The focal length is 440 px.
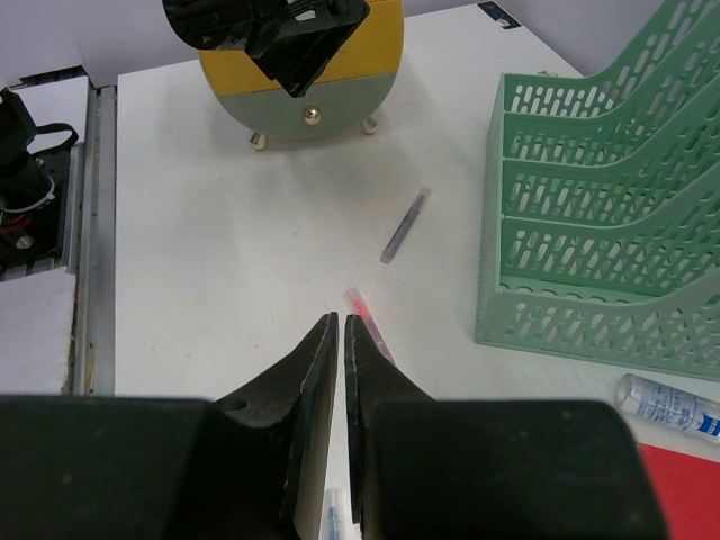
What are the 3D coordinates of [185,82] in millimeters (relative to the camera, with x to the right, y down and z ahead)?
(-285, -315, 710)

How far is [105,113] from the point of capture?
2.269 feet

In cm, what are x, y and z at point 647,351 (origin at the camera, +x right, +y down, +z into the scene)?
(24.5, 6.4, 37.2)

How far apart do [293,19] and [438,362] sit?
29.7 cm

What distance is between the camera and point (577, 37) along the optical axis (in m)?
0.676

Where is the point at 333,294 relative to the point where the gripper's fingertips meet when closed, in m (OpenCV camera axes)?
(-0.021, 0.001, 0.306)

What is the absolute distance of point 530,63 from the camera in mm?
700

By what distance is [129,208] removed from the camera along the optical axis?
0.542 meters

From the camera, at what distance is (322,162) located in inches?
22.72

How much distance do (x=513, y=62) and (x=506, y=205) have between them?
0.362 m

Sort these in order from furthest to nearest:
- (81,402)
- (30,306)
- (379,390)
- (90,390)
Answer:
(30,306)
(90,390)
(379,390)
(81,402)

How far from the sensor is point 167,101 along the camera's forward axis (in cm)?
67.9

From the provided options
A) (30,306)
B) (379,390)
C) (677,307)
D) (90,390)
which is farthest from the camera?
(30,306)

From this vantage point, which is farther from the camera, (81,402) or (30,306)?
(30,306)

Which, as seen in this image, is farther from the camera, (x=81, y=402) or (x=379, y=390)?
(x=379, y=390)

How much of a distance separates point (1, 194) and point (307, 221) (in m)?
0.349

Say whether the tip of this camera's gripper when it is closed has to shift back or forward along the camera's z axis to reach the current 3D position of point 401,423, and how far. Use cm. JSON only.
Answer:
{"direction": "back", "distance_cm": 10.9}

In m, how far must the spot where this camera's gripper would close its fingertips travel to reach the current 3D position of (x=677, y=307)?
0.293

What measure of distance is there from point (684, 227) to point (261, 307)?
1.257 ft

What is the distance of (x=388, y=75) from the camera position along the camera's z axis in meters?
0.529

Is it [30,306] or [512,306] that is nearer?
[512,306]

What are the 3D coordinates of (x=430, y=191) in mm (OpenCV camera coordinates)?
(85, -103, 538)

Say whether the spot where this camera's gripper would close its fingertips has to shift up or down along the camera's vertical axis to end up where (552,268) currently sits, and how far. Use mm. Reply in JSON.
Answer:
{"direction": "up", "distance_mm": 25}

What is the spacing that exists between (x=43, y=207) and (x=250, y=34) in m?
0.405

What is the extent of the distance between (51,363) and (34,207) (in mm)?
220

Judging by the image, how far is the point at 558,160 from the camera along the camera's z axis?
1.689ft

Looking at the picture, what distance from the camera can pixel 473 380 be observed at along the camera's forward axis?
1.294 feet
